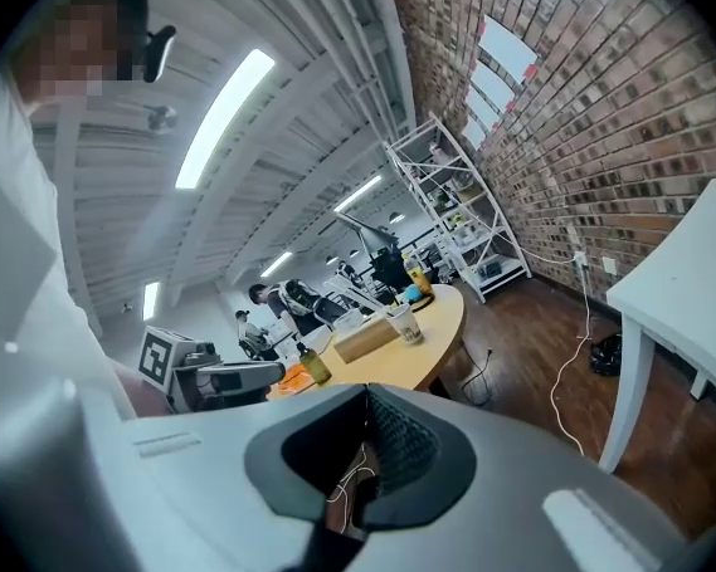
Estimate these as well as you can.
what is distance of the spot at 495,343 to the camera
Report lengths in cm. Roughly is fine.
119 centimetres.
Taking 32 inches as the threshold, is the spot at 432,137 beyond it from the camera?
Yes.
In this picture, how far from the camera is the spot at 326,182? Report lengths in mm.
3181 millimetres.
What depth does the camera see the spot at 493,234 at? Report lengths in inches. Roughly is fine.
64 inches.
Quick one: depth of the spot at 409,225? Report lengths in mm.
4138 millimetres.
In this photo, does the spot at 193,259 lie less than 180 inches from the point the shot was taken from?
Yes.
